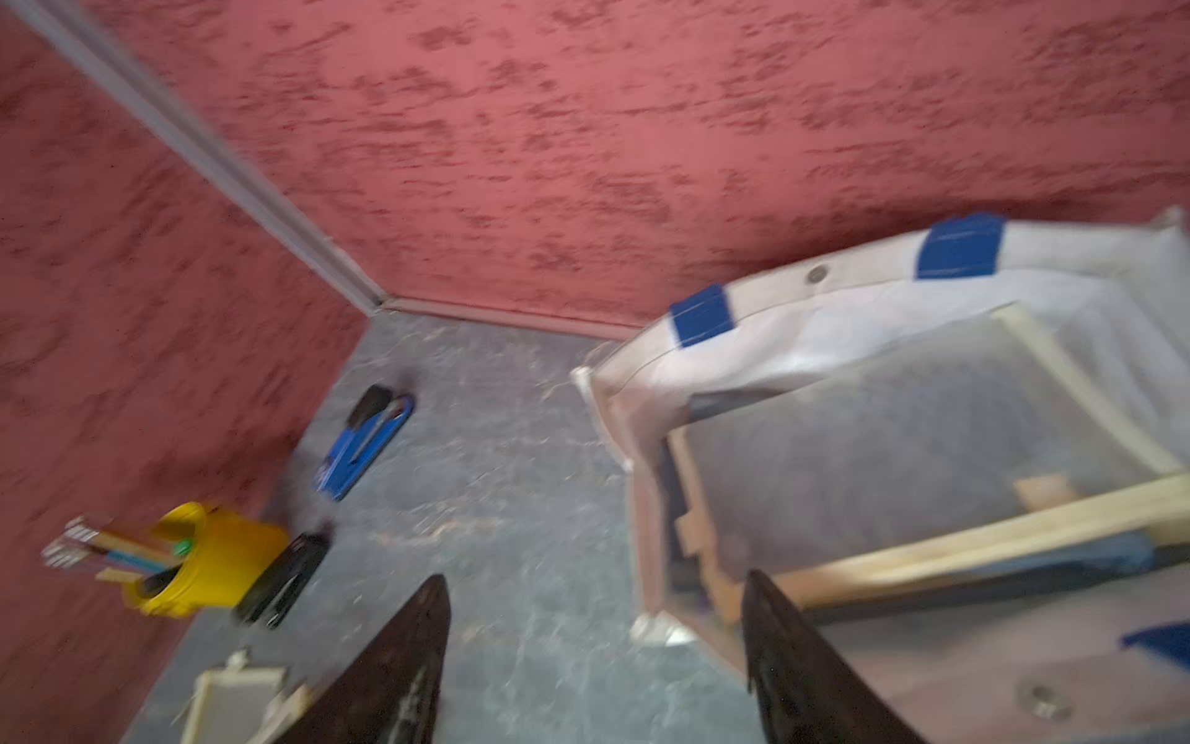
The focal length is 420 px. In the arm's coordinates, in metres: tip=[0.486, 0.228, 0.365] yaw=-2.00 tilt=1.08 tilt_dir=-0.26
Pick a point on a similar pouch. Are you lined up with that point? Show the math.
Similar pouch: at (901, 420)
Where the gripper would land if lowered straight down: (664, 632)
Error right in the picture ≈ 0.149 m
Error up in the picture ≈ 0.110 m
Picture right, in the arm's axes = (cos(yaw), sin(yaw)) = (cos(-2.00), sin(-2.00)) = (-0.416, -0.909)
Picture up, in the arm's axes = (-sin(yaw), cos(yaw)) = (0.909, -0.416)
Move = error right × picture right + error up × picture up = 0.149 × (-0.416, -0.909) + 0.110 × (0.909, -0.416) = (0.038, -0.181) m
New position = tip + move = (0.486, 0.228) + (0.038, -0.181) = (0.524, 0.047) m
Distance to move = √(0.038² + (-0.181)²) = 0.185 m
Lined up (within 0.02 m)? 0.185 ≥ 0.02, so no
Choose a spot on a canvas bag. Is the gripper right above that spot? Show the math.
Canvas bag: at (837, 309)
Where the gripper would land if lowered straight down: (664, 632)
Error right in the picture ≈ 0.119 m
Error up in the picture ≈ 0.161 m
Picture right, in the arm's axes = (cos(yaw), sin(yaw)) = (cos(-2.00), sin(-2.00)) = (-0.416, -0.909)
Picture up, in the arm's axes = (-sin(yaw), cos(yaw)) = (0.909, -0.416)
Move = error right × picture right + error up × picture up = 0.119 × (-0.416, -0.909) + 0.161 × (0.909, -0.416) = (0.097, -0.175) m
New position = tip + move = (0.486, 0.228) + (0.097, -0.175) = (0.583, 0.053) m
Distance to move = √(0.097² + (-0.175)²) = 0.200 m
Lined up (within 0.02 m)? 0.200 ≥ 0.02, so no
